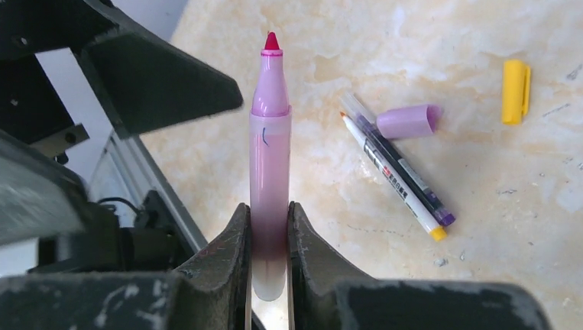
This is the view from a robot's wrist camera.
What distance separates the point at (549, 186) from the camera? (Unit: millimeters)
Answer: 205 millimeters.
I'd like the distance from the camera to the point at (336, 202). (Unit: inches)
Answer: 11.7 inches.
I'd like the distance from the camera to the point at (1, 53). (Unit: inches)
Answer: 5.2 inches.
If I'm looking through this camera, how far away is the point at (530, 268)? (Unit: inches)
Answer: 8.1 inches.
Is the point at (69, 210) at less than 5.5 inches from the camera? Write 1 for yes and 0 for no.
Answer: 1
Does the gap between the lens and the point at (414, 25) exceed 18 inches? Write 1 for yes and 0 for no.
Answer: 0
